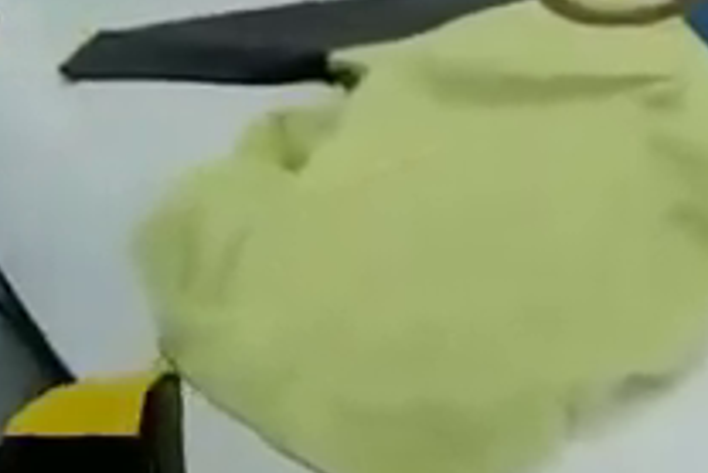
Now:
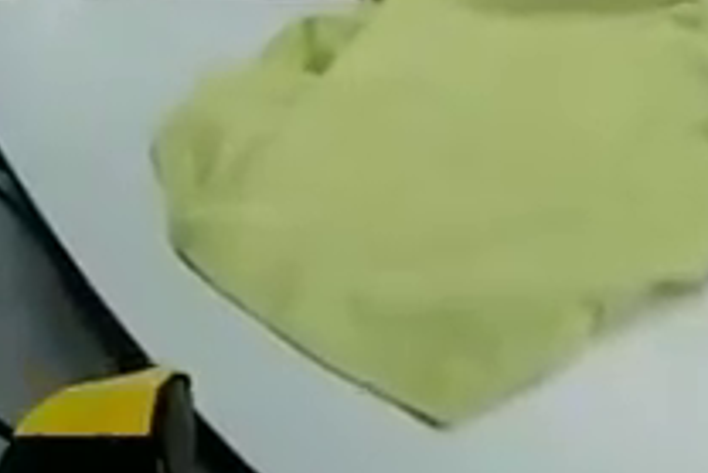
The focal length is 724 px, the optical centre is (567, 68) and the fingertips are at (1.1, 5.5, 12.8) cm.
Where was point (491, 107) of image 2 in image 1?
[464, 201]
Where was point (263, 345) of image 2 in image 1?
[254, 452]
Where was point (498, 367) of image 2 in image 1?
[483, 465]
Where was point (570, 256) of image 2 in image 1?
[547, 351]
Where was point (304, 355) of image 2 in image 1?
[294, 461]
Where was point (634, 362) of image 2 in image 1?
[615, 456]
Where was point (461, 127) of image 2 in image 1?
[435, 224]
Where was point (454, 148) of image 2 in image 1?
[429, 245]
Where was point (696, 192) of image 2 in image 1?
[668, 282]
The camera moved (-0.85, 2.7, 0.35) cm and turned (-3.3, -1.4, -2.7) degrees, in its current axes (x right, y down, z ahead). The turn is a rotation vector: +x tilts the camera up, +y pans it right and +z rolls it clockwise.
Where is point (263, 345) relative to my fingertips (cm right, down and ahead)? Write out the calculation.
Same point in image 1: (254, 452)
Lens distortion: too large to triangulate
Depth by eye ~ 27.3 cm
Right of the camera ~ -12.9 cm
Down from the camera ~ 11.8 cm
Offset = (right, down, depth) - fingertips = (-12.9, 11.8, 27.3) - (1.1, 5.5, 12.8) = (-14.0, 6.3, 14.5) cm
Is that point where the fingertips would close? no
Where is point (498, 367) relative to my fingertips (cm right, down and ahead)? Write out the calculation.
Same point in image 1: (483, 465)
Lens distortion: too large to triangulate
Depth by eye ~ 25.9 cm
Right of the camera ~ -2.6 cm
Down from the camera ~ 11.4 cm
Offset = (right, down, depth) - fingertips = (-2.6, 11.4, 25.9) - (1.1, 5.5, 12.8) = (-3.7, 5.9, 13.1) cm
Is that point where the fingertips would close? no
